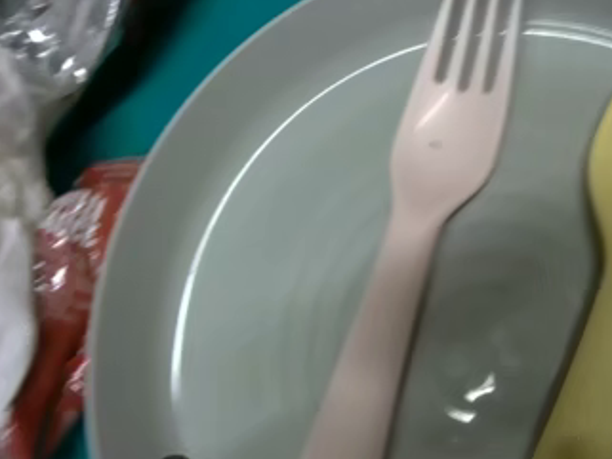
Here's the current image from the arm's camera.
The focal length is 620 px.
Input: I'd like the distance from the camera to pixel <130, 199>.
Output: 164mm.
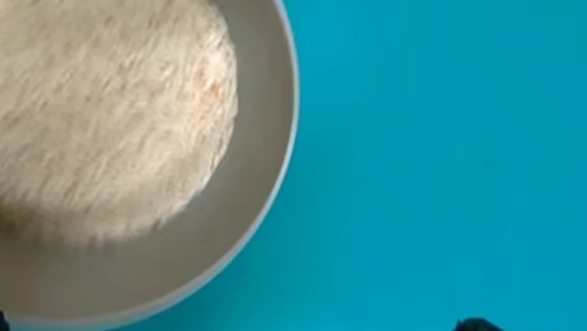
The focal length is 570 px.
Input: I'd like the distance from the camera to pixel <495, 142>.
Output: 219mm.
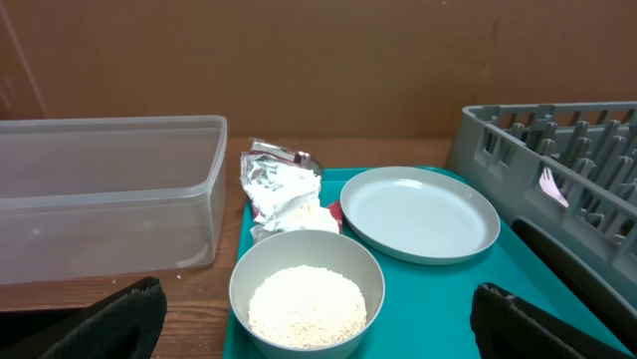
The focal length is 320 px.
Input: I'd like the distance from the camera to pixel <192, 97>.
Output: 586mm.
